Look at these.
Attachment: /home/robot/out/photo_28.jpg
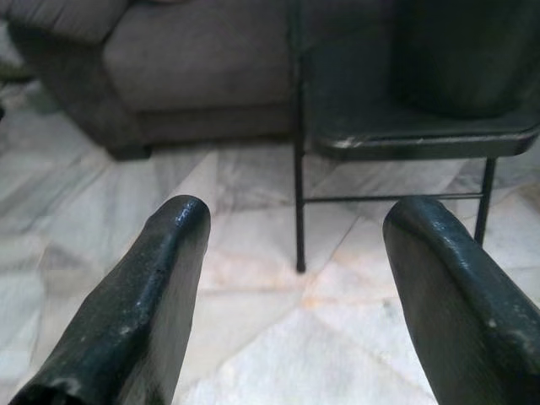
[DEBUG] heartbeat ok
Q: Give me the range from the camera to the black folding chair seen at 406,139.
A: about 51 centimeters
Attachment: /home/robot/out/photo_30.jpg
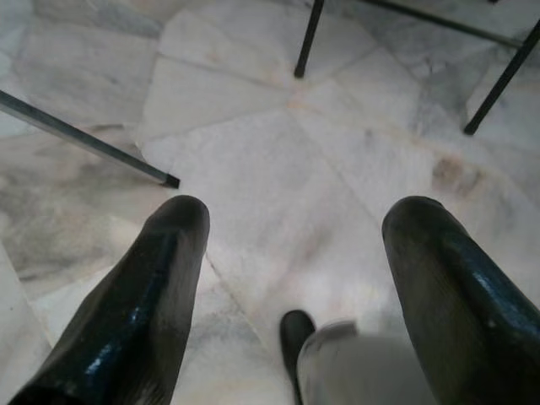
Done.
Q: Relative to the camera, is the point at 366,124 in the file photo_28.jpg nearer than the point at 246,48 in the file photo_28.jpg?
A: yes
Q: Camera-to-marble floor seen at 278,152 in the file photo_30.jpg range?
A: about 70 centimeters
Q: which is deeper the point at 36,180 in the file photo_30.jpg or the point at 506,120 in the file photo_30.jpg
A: the point at 506,120 in the file photo_30.jpg
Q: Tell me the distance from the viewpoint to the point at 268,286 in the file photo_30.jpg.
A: about 61 centimeters
